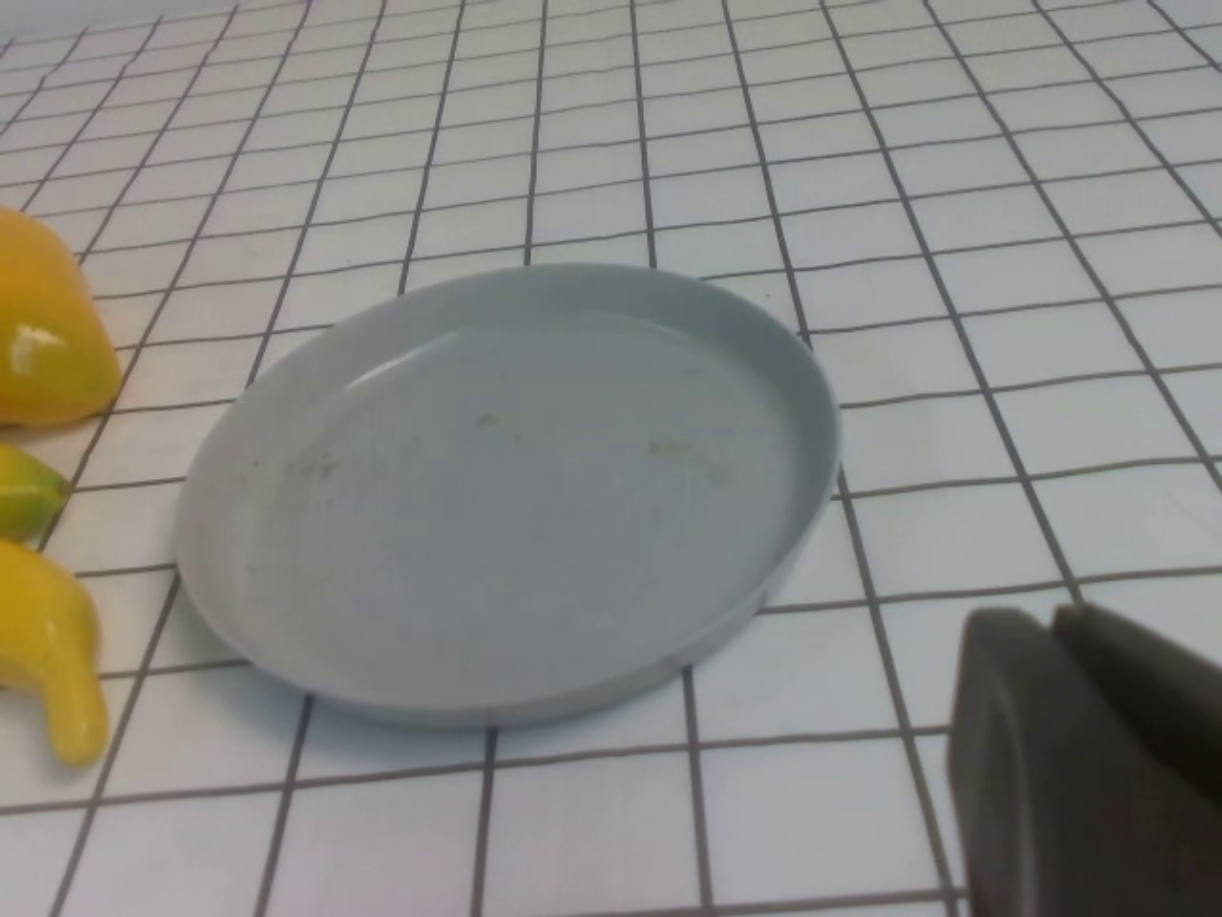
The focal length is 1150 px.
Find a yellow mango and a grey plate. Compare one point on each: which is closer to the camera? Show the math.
Yellow mango: at (62, 373), depth ≈ 41.8 cm
Grey plate: at (520, 488), depth ≈ 36.6 cm
Comparison: 36.6 < 41.8
Answer: grey plate
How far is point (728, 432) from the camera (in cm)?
37.3
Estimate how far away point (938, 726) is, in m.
0.287
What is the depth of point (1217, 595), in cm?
30.8
